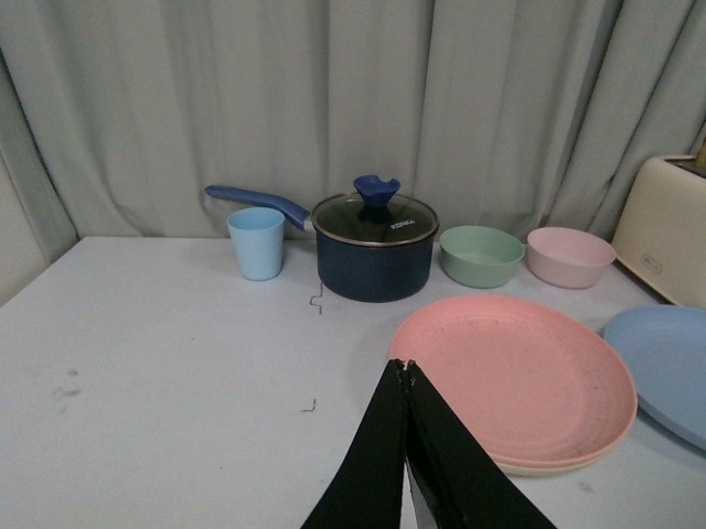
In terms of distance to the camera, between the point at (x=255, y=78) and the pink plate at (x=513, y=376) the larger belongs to the point at (x=255, y=78).
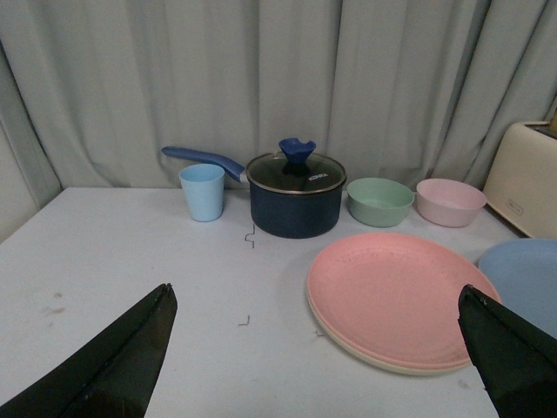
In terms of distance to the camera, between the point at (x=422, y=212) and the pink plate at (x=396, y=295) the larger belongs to the point at (x=422, y=212).
